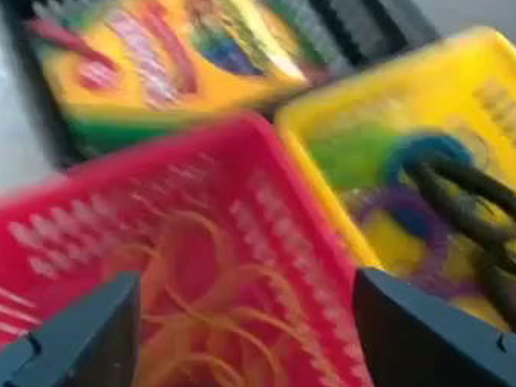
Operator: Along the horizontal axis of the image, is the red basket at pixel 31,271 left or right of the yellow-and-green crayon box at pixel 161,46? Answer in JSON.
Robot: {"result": "left"}
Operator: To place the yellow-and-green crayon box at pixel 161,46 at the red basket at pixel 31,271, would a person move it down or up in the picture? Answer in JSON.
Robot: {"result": "down"}
